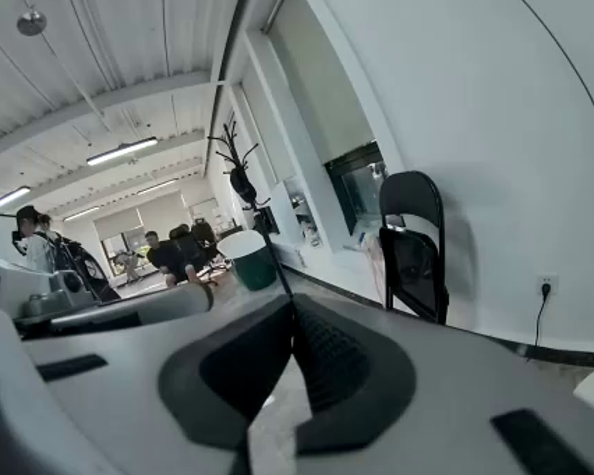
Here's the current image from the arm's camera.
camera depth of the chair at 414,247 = 84 cm
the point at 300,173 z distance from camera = 163 cm
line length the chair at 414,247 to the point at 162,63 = 291 cm
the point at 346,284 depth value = 180 cm
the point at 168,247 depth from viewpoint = 307 cm
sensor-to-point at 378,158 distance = 128 cm
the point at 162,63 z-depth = 160 cm
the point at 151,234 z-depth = 292 cm
